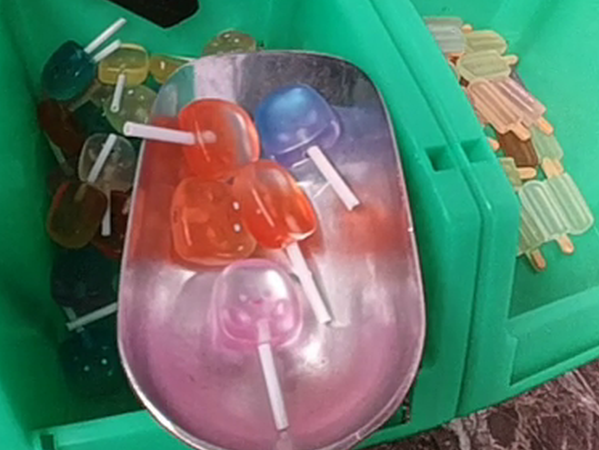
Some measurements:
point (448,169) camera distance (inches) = 5.0
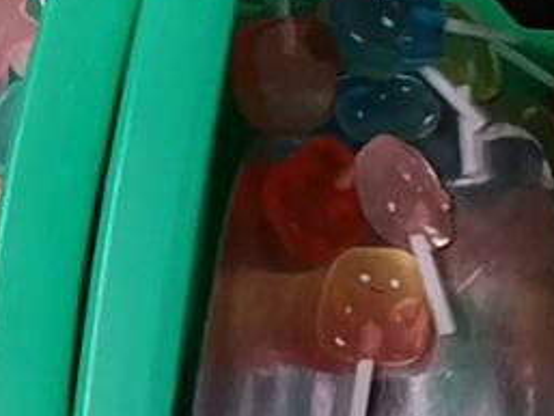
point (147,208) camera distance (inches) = 3.1
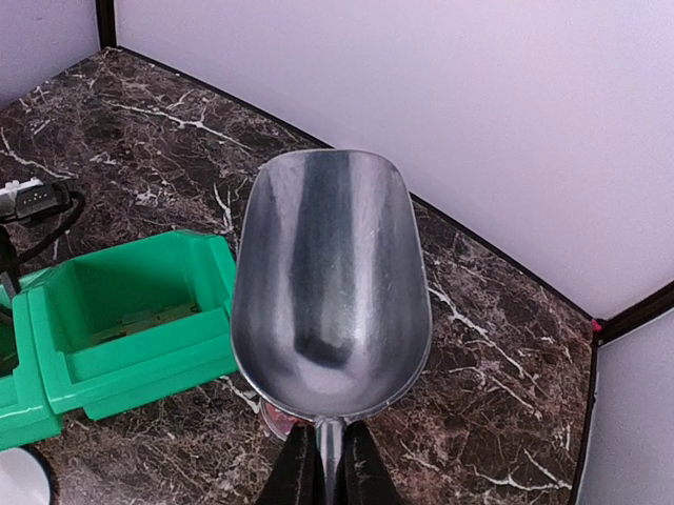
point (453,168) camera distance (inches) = 19.9
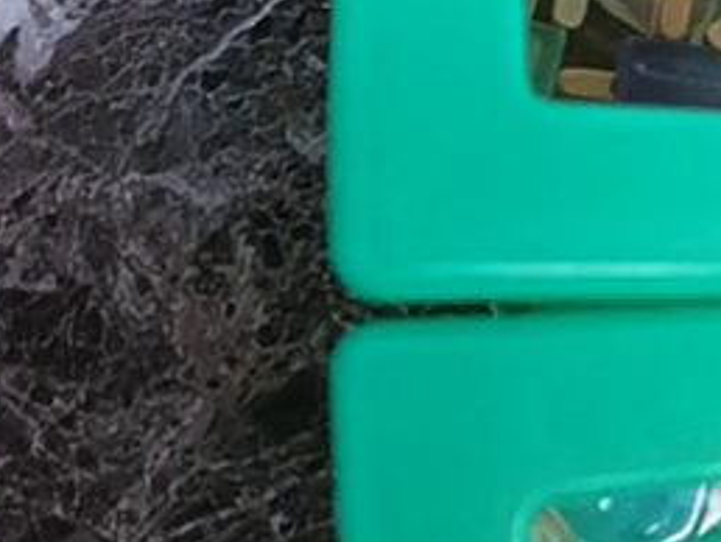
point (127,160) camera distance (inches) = 6.2
